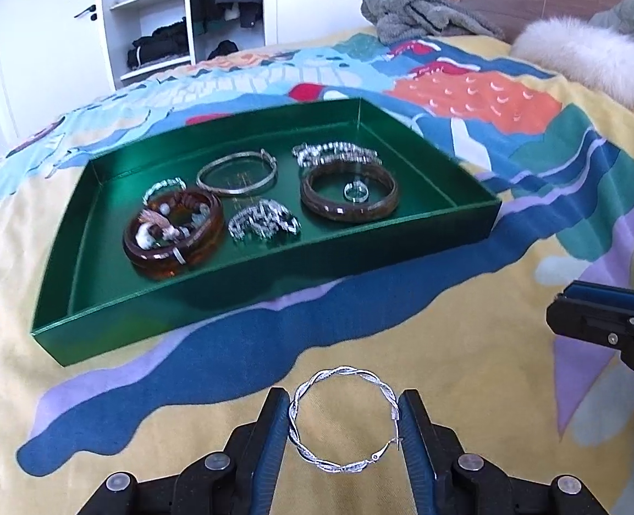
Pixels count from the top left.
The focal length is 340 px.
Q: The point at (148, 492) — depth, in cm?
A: ~6.4 cm
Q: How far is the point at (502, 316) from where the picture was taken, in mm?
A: ~171 mm
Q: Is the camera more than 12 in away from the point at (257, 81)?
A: yes
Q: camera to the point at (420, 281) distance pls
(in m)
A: ~0.193 m
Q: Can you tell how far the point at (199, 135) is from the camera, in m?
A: ~0.317 m
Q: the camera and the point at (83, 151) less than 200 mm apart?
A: no
